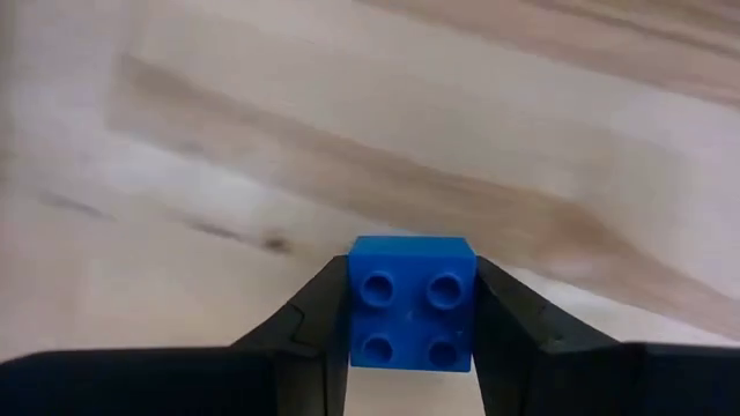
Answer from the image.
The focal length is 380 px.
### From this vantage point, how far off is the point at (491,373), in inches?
It's 3.1 in away.

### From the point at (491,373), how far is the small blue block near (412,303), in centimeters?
Best guess: 2.3 cm.

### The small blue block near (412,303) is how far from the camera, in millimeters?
Close to 88 mm.

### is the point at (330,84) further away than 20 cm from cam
no

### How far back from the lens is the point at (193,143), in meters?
The depth is 0.104 m.

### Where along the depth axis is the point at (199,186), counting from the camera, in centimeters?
Roughly 10.6 cm from the viewpoint.

